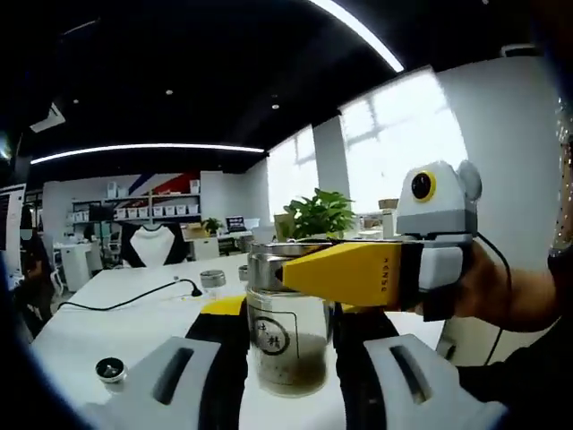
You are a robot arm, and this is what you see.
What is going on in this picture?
In a bright office with a dark ceiling, a gripper holds a labelled jar above a white table while a second, yellow-fingered hand-held gripper reaches for its metallic top.
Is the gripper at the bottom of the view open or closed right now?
Closed around a jar
Depth reading at the spot at pixel (359, 98)? In meters, please. No need to be exact. Number only.
2.4
which of the small jar near (213, 279) and the spot at pixel (389, 278) does the camera see from farther away
small jar near (213, 279)
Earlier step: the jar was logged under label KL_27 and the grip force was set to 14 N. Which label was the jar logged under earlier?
The jar was logged under label KL_27.
Measure the straight-line distance from the potted plant near (318, 215) to the small jar near (213, 279). In meters, please. No need to be exact. Number only.
0.7
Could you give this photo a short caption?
Grippers handling a jar in an office
